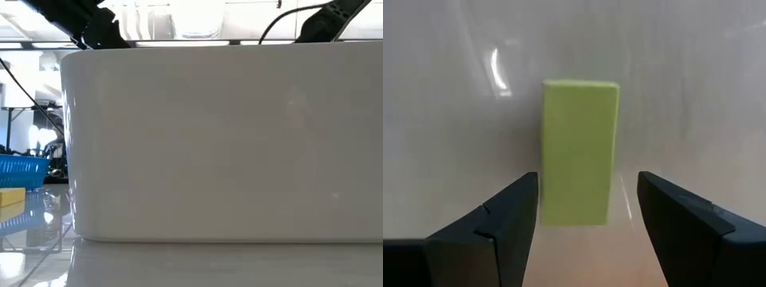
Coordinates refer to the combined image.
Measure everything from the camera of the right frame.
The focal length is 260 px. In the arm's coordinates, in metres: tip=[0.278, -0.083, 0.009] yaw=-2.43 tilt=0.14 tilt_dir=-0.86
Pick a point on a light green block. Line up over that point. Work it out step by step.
Light green block: at (579, 150)
Going straight down, the gripper lands at: (594, 181)
Offset right in the picture ≈ -0.006 m
Offset up in the picture ≈ 0.014 m
Picture right, in the arm's axes = (cos(yaw), sin(yaw)) = (cos(-2.43), sin(-2.43)) = (-0.757, -0.653)
Picture up, in the arm's axes = (-sin(yaw), cos(yaw)) = (0.653, -0.757)
Move = offset right · picture right + offset up · picture up = -0.006 · (-0.757, -0.653) + 0.014 · (0.653, -0.757) = (0.014, -0.007) m
Goal = tip + move = (0.278, -0.083) + (0.014, -0.007) = (0.292, -0.090) m
Distance to move = √(0.014² + (-0.007)²) = 0.016 m
Lined up already (within 0.02 m)? 0.016 < 0.02, so yes
